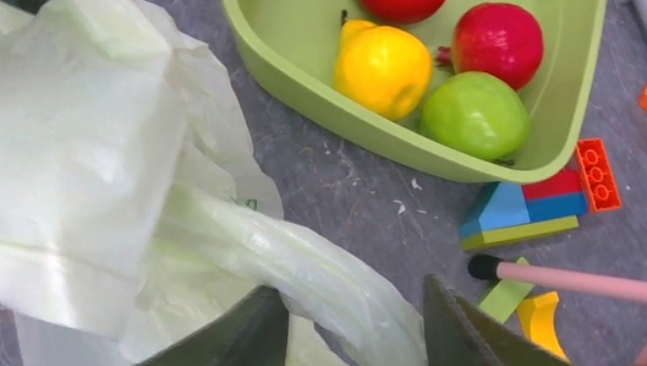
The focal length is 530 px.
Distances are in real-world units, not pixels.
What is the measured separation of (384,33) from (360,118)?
7.9 centimetres

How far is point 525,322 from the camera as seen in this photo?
0.404 m

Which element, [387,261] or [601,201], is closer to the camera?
[387,261]

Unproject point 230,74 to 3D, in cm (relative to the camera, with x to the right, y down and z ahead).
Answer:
(-6.7, -7.9, 40.1)

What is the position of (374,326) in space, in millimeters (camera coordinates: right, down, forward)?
(13, 35, 127)

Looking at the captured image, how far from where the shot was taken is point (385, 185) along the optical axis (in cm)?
41.2

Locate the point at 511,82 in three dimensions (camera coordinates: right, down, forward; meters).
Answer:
(0.149, -0.079, 0.413)

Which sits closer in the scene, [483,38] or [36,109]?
[36,109]

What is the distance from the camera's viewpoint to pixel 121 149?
10.2 centimetres

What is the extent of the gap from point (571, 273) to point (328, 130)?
0.205m

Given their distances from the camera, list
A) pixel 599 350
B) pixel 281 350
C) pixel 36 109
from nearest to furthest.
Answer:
1. pixel 36 109
2. pixel 281 350
3. pixel 599 350

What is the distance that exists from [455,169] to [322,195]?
0.099 meters

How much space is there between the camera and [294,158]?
0.396m

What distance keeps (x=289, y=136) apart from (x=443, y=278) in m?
0.161

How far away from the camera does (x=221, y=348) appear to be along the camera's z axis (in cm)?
9.0

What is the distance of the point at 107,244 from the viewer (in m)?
0.097

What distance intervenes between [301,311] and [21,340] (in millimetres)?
250

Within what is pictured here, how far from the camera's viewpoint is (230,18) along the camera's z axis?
324mm

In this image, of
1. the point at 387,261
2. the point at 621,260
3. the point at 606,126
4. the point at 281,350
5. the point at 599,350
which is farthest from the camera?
the point at 606,126

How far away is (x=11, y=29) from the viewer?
14.0 cm

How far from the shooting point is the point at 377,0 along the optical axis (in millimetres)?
411

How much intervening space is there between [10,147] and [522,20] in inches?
15.44

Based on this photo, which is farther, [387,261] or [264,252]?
[387,261]
